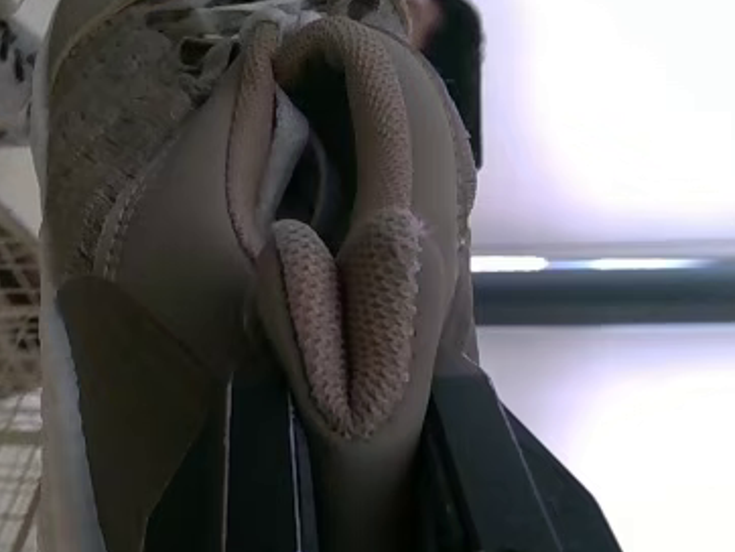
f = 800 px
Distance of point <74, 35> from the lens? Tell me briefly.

The camera is separated from point <74, 35> by 154 millimetres.

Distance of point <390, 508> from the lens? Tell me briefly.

The camera is separated from point <390, 508> by 74 millimetres.

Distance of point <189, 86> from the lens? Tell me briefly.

The camera is separated from point <189, 86> by 130 millimetres.

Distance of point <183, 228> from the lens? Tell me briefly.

The camera is separated from point <183, 228> by 101 millimetres.

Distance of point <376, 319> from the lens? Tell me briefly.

The camera is separated from point <376, 319> by 75 millimetres.

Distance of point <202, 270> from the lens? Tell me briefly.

The camera is separated from point <202, 270> by 95 millimetres.

